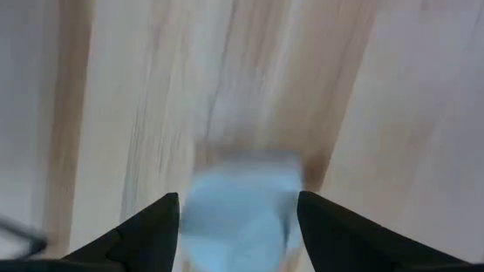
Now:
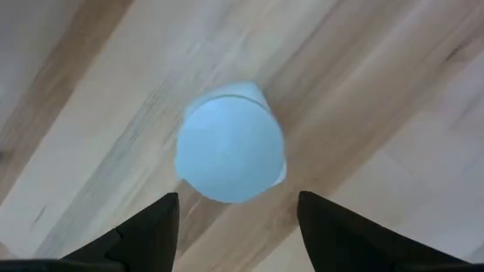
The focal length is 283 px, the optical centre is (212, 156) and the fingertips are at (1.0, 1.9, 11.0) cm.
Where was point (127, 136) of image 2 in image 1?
[130, 181]
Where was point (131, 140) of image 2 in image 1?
[134, 183]
